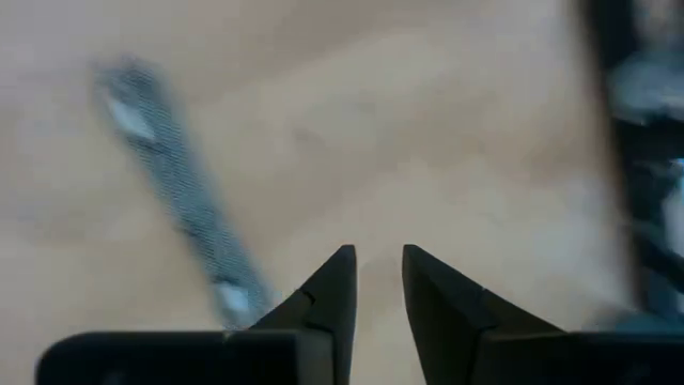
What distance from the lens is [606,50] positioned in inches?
13.58

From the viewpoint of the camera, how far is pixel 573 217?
13.98 inches

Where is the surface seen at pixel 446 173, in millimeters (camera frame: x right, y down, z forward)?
(80, -18, 273)

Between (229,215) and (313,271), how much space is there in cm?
6.6

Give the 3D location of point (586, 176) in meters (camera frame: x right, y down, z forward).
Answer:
(0.254, -0.020, 0.360)

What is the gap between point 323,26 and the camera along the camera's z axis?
0.716 feet

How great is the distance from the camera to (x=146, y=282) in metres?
0.18

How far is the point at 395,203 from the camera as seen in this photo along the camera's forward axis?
25.3 centimetres

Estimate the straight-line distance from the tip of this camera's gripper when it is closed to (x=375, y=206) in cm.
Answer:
13.7

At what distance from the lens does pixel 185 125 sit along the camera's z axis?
187 mm

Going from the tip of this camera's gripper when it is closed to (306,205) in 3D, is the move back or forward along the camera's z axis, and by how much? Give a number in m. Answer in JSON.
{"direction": "forward", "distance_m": 0.113}

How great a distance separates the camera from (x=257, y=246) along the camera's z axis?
210 mm

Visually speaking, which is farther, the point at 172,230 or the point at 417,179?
the point at 417,179

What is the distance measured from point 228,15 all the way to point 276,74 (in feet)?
0.13

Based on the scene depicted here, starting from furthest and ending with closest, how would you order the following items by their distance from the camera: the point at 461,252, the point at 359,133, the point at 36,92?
the point at 461,252 > the point at 359,133 > the point at 36,92

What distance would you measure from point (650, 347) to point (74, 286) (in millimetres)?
216

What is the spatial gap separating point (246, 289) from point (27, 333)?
10.2cm

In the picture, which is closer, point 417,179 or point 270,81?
point 270,81

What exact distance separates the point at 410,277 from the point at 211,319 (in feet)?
0.50

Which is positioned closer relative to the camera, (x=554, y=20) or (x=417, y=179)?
(x=417, y=179)

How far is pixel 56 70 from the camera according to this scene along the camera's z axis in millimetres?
160

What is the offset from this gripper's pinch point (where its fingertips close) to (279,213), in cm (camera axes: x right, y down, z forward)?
(-5.1, -0.9, 10.5)

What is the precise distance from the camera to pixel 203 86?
190mm

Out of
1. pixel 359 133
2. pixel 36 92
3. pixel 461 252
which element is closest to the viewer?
pixel 36 92

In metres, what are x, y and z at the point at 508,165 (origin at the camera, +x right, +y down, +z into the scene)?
(0.144, -0.027, 0.304)

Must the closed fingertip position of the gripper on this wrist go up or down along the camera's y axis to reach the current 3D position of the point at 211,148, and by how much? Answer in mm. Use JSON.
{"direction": "up", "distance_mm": 46}

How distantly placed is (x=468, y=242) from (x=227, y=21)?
0.24m
